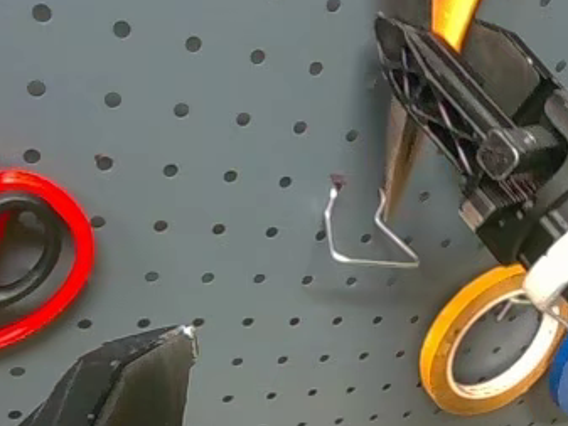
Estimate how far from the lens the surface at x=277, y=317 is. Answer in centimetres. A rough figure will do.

About 33 centimetres.

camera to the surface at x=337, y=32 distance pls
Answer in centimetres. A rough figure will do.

Looks like 27 centimetres.

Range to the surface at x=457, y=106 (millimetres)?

209 millimetres, roughly.

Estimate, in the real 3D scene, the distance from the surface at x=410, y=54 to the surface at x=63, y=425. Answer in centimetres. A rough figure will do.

Just about 19 centimetres.

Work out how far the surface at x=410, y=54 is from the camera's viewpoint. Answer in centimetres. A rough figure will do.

23 centimetres from the camera.

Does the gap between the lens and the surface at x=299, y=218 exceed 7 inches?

Yes

